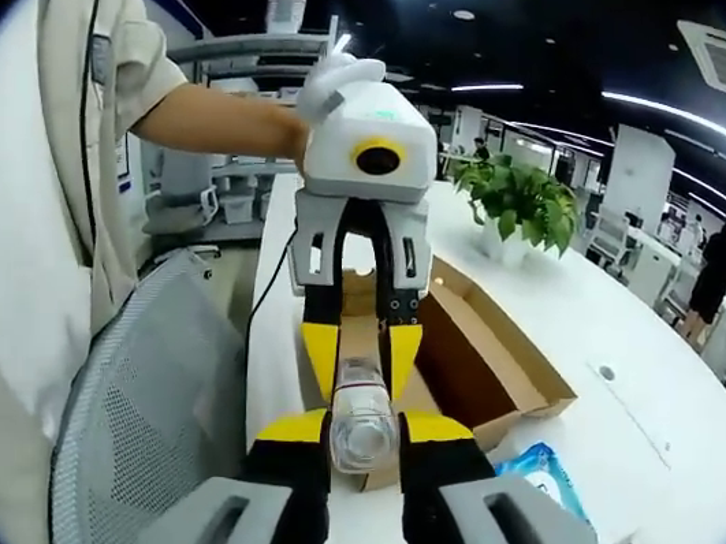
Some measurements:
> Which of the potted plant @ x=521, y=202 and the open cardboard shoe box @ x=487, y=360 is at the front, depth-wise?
Should be the open cardboard shoe box.
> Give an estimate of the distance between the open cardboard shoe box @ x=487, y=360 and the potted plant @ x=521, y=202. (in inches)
Estimated: 19.8in.
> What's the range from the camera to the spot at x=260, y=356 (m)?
It's roughly 0.374m from the lens.
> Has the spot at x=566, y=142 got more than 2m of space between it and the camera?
Yes.
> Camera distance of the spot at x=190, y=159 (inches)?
About 69.8in.
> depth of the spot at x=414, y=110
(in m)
About 0.137m from the camera.
